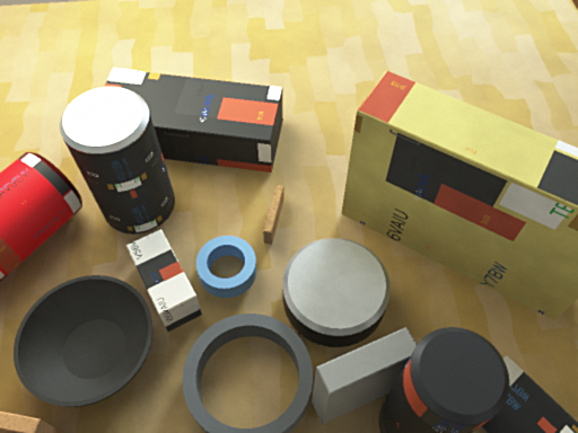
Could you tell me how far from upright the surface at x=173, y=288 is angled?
90 degrees
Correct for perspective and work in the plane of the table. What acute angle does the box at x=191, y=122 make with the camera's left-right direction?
9 degrees
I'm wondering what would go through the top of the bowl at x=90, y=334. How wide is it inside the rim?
9.6 centimeters
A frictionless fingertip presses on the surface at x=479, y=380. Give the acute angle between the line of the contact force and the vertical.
0 degrees
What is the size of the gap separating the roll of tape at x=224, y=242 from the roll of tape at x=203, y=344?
2.6 centimeters
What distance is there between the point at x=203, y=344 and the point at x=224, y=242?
9.2 centimeters
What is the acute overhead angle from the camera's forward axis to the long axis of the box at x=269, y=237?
12 degrees
